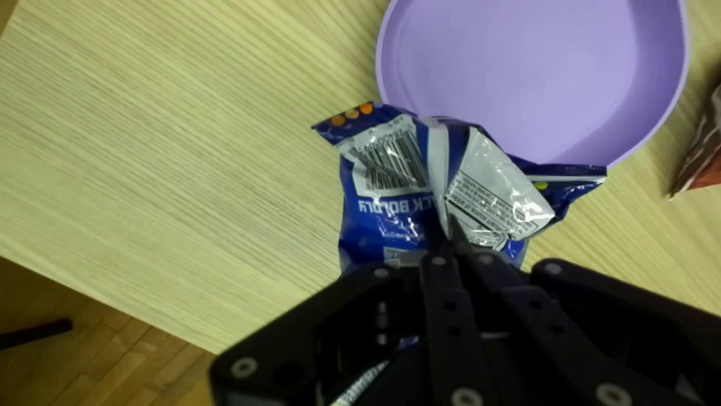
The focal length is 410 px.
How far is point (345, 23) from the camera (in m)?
0.260
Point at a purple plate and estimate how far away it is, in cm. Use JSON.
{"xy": [559, 71], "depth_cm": 28.6}
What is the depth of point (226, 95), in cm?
27.0
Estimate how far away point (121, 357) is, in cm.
126.8
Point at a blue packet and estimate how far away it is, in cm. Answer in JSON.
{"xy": [429, 171], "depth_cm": 15.1}
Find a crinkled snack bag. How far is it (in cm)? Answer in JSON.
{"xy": [699, 175], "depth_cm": 30.7}
